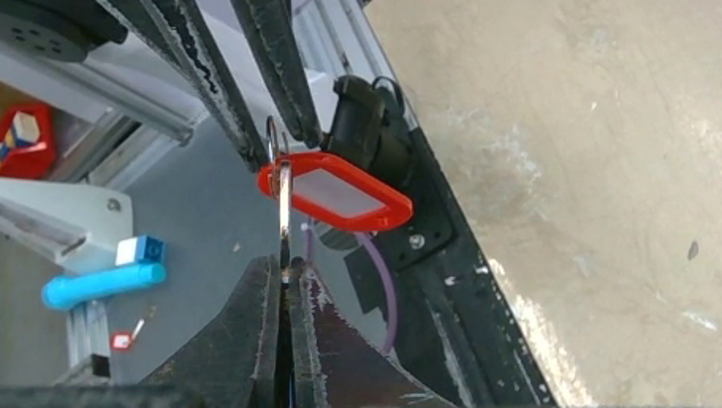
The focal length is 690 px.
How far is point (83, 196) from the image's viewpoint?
88.3cm

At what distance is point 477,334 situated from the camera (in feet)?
1.947

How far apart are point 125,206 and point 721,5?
0.738 meters

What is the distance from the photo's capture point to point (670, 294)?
0.520 m

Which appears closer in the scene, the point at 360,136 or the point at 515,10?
the point at 360,136

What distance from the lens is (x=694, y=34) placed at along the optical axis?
1.871 feet

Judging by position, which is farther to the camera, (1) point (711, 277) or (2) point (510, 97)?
(2) point (510, 97)

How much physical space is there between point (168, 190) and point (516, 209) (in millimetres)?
496

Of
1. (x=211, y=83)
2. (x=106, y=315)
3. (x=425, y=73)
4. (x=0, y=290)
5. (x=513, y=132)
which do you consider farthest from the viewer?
(x=0, y=290)

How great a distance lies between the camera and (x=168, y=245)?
874 millimetres

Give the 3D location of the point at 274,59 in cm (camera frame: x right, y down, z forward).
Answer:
(-1.7, -2.8, 13.1)

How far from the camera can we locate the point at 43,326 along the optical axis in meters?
2.460

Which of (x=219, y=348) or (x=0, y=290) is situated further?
(x=0, y=290)

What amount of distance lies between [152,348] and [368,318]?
1.042 ft

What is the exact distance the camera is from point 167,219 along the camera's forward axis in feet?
2.928

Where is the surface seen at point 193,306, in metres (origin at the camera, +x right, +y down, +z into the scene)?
(-0.201, 0.122, 0.809)

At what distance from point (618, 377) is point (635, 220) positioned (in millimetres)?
119

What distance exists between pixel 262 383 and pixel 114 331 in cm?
87.1

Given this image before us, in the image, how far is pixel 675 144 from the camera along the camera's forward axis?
0.552 meters

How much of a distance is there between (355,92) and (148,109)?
0.410 m

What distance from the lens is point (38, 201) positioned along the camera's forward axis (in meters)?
0.819

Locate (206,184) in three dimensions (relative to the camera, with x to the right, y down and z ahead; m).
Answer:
(-0.199, -0.025, 0.866)

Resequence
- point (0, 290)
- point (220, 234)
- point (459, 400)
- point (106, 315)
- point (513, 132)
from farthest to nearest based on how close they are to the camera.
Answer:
point (0, 290) > point (106, 315) > point (220, 234) > point (513, 132) > point (459, 400)
